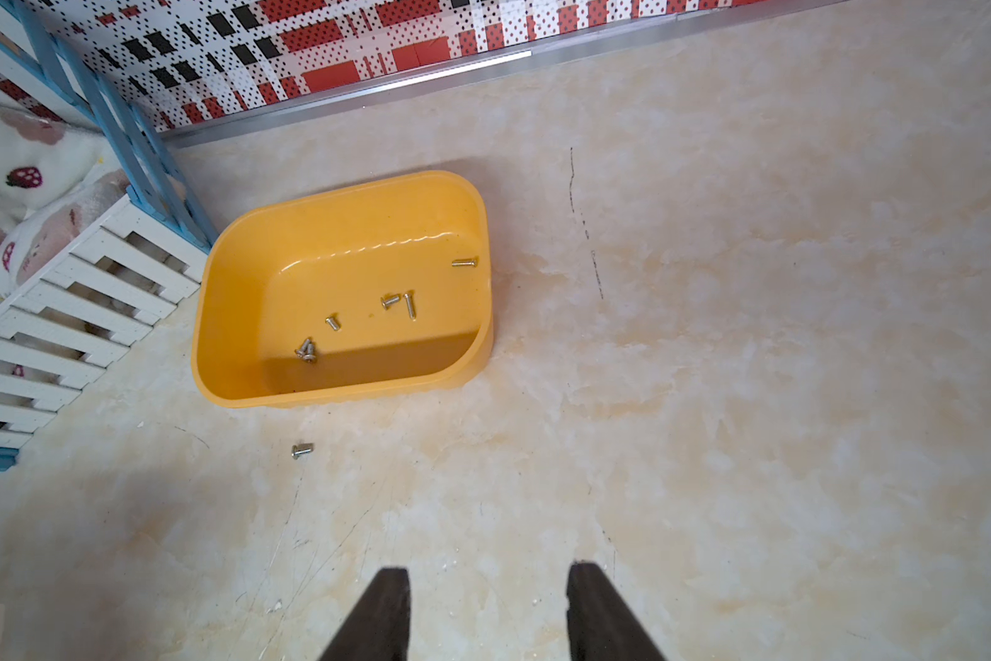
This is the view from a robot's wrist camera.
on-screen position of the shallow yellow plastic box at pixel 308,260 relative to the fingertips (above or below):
above
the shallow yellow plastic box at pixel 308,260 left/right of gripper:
left
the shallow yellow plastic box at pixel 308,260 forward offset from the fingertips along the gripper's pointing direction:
35cm
